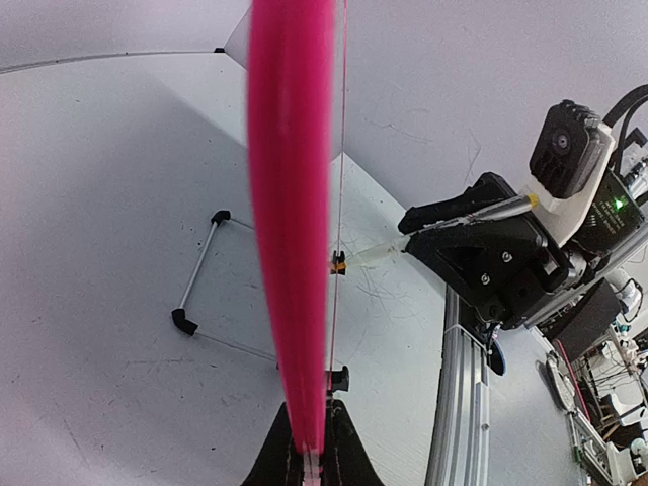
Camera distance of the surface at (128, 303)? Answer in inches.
9.8 inches.
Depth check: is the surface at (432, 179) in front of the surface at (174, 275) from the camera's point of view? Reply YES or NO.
NO.
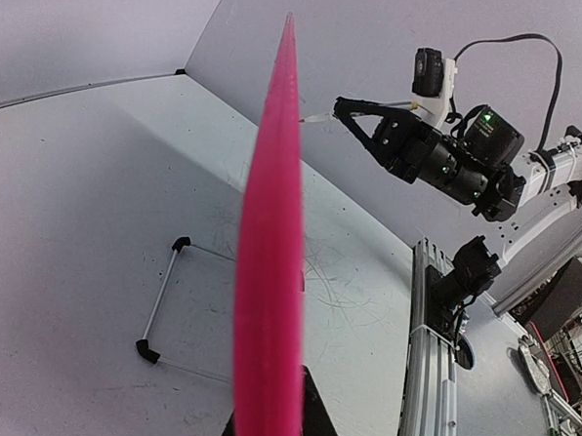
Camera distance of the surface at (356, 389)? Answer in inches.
14.6 inches.
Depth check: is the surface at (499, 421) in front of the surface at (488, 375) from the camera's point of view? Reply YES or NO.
YES.
